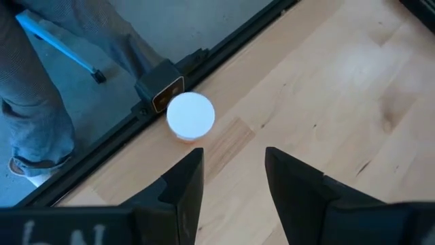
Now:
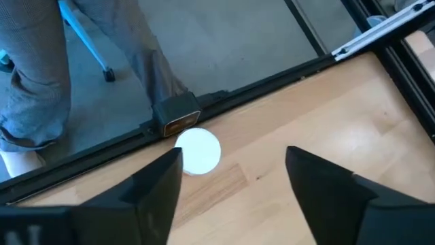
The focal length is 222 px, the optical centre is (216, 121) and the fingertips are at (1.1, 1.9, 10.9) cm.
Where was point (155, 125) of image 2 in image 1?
[145, 105]
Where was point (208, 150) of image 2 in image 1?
[200, 111]
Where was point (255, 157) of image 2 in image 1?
[255, 106]
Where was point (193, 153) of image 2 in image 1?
[186, 119]
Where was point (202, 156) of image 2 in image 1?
[197, 119]
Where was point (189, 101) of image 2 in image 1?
[169, 70]
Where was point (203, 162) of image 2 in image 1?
[199, 124]
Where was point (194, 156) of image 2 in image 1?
[188, 122]
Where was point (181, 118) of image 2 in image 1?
[165, 89]
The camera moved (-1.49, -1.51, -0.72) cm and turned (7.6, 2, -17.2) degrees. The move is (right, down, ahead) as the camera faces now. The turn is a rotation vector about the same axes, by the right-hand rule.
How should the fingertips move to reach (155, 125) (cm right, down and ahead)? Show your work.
Match in image 1: (145, 105)
Lens distortion: small
Without the rotation = (145, 105) rotated by (-7.6, -2, 17.2) degrees = (141, 112)
Parallax in x = 141 - 155 = -14 px
Pixels from centre = 141 - 216 = -75 px
Depth = (focal length × move right - pixels from centre × move ahead) / parallax = (222 × (-1.49) - (-75) × (-0.72)) / (-14) = (-330.78 - 54) / (-14) = -384.78 / (-14) = 27.5 cm
Right of the camera = (x - centre x) × depth / focal length = (155 - 216) × 27.5 / 222 = -7.6 cm
Down from the camera = (y - centre y) × depth / focal length = (125 - 121) × 27.5 / 222 = 0.5 cm
From the fingertips = (right, down, depth) - fingertips = (-7.6, 0.5, 27.5) - (1.1, 1.9, 10.9) = (-8.7, -1.4, 16.6) cm
Would the fingertips close on that exact spot? no
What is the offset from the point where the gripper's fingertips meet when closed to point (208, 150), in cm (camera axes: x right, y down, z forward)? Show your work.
Match in image 1: (200, 111)
Lens distortion: small
Without the rotation = (200, 111) rotated by (-7.6, -2, 17.2) degrees = (192, 135)
Parallax in x = 192 - 208 = -16 px
Pixels from centre = 192 - 216 = -24 px
Depth = (focal length × move right - pixels from centre × move ahead) / parallax = (222 × (-1.49) - (-24) × (-0.72)) / (-16) = (-330.78 - 17.28) / (-16) = -348.06 / (-16) = 21.8 cm
Right of the camera = (x - centre x) × depth / focal length = (208 - 216) × 21.8 / 222 = -0.8 cm
Down from the camera = (y - centre y) × depth / focal length = (150 - 121) × 21.8 / 222 = 2.8 cm
From the fingertips = (right, down, depth) - fingertips = (-0.8, 2.8, 21.8) - (1.1, 1.9, 10.9) = (-1.9, 0.9, 10.9) cm
Would the fingertips close on that exact spot? no
